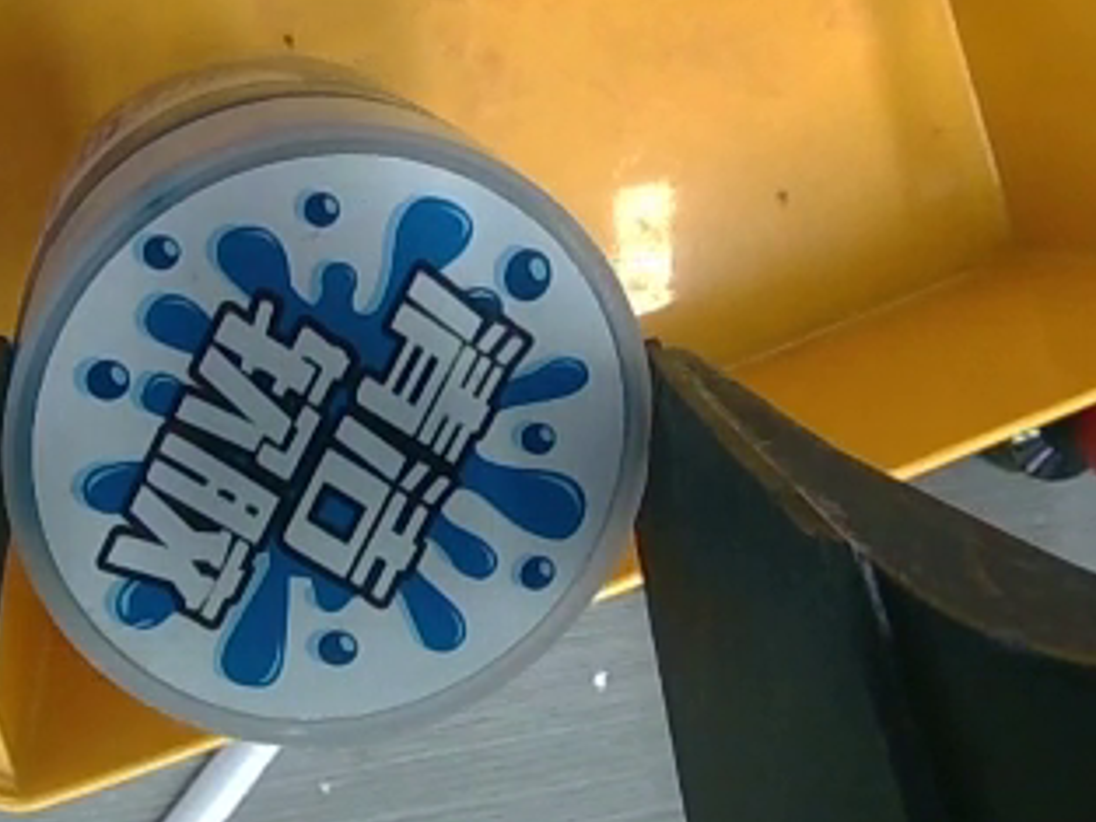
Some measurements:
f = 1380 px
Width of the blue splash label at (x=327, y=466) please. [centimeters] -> 5.6
